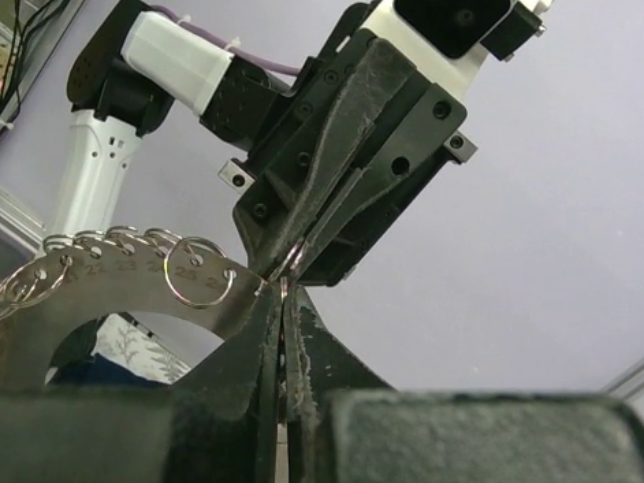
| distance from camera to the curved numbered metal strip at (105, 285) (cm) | 16.4 |
